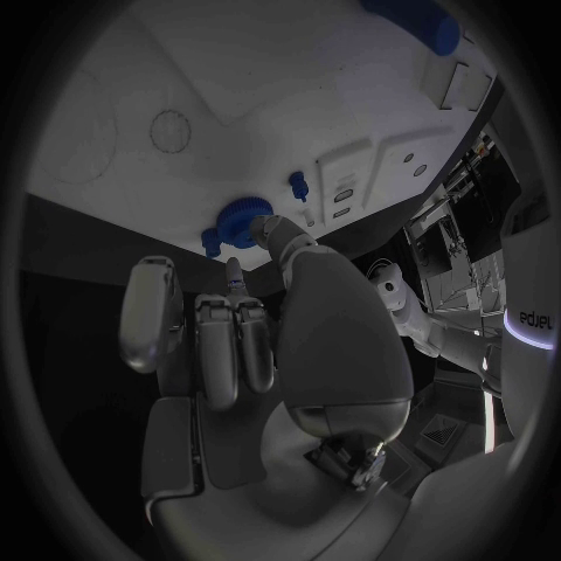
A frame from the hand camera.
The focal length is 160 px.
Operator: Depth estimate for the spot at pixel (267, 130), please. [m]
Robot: Approximately 0.083 m.
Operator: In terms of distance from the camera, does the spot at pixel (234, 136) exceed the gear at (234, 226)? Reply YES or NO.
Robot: NO.
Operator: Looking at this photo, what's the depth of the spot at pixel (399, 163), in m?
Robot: Maybe 0.126 m.
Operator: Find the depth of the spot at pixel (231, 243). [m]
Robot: It's 0.158 m away.
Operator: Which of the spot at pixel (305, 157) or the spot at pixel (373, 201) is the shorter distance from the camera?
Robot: The spot at pixel (305, 157).
